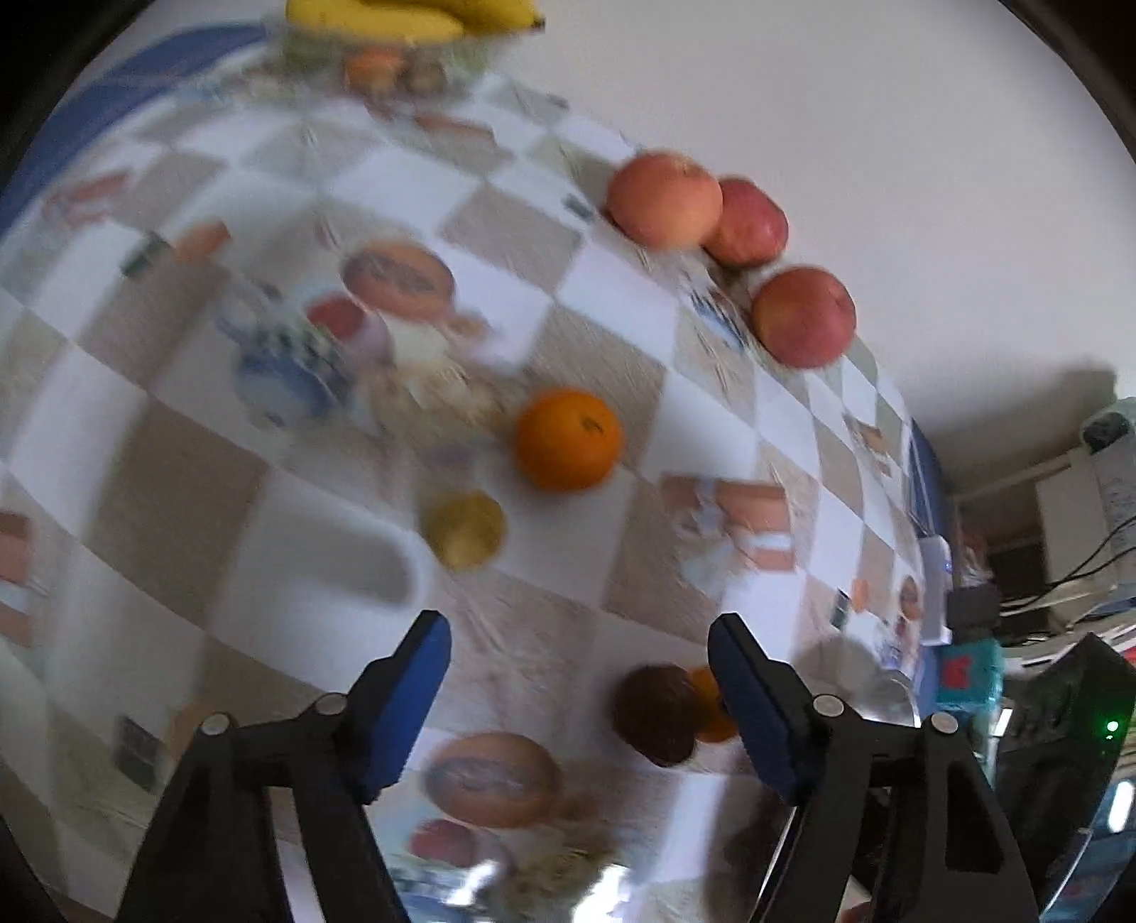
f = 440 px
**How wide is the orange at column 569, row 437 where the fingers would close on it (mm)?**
My estimate is 38 millimetres.

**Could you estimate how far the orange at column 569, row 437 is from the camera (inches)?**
5.7 inches from the camera.

